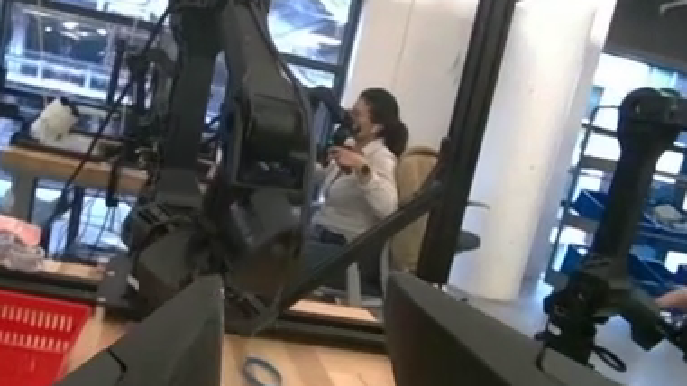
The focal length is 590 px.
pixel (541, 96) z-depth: 13.0 feet
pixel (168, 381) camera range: 0.2 feet
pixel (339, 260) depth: 2.5 feet
